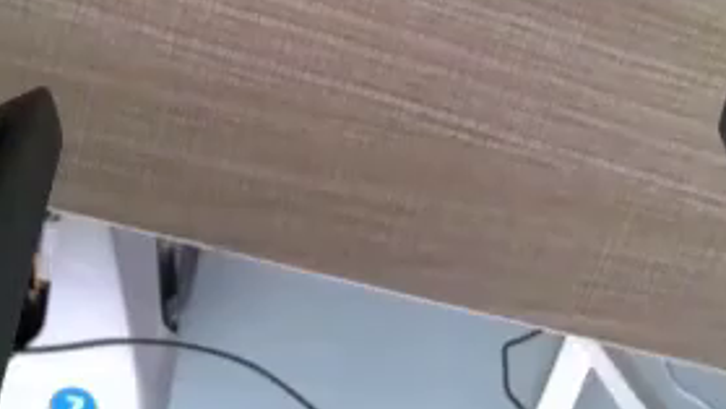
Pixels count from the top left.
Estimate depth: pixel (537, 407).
It's about 1.229 m away.

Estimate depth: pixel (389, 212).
It's about 0.291 m away.

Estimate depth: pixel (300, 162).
It's about 0.280 m away.

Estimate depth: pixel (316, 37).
It's about 0.266 m away.

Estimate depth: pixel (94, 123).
It's about 0.266 m away.

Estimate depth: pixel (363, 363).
It's about 1.169 m away.

